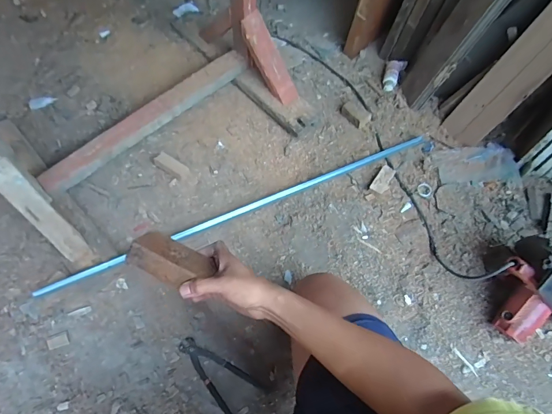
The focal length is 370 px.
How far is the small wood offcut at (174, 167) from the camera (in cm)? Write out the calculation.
Opposite edges: (155, 156), (189, 177)
Real size ~ 11.0 cm
Size in pixels = sqrt((189 - 155)**2 + (177 - 156)**2) = 40 px
Depth = focal length * real size / size in pixels = 370 * 11.0 / 40 = 101.8 cm
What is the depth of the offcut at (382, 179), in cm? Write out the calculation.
Opposite edges: (391, 167), (374, 192)
Real size ~ 8.3 cm
Size in pixels = sqrt((391 - 374)**2 + (192 - 167)**2) = 30 px
Depth = focal length * real size / size in pixels = 370 * 8.3 / 30 = 102.4 cm
